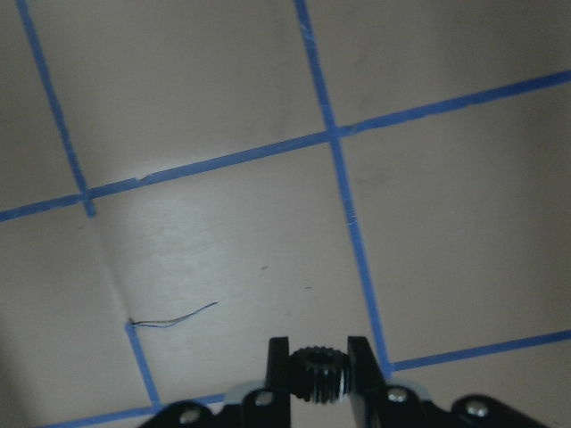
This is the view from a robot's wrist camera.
### Depth to the small black bearing gear at column 315, row 367, please.
Depth: 0.132 m.

### If you measured straight from the spot at pixel column 182, row 339 to the small black bearing gear at column 315, row 367 with a ruler, what would you get?
roughly 0.332 m

### I want to know how far the spot at pixel column 43, row 163 is from the camera.
Estimated at 0.401 m.

### Range to the spot at pixel column 143, row 74?
The depth is 0.378 m.

### Please tell me the depth of the spot at pixel column 112, row 158 as seen from the camera.
Roughly 0.396 m.

### Which is the more faraway one, the spot at pixel column 182, row 339 or the spot at pixel column 184, row 14?
Farther: the spot at pixel column 182, row 339

### What is the depth value of the spot at pixel column 470, row 390?
Approximately 0.424 m.

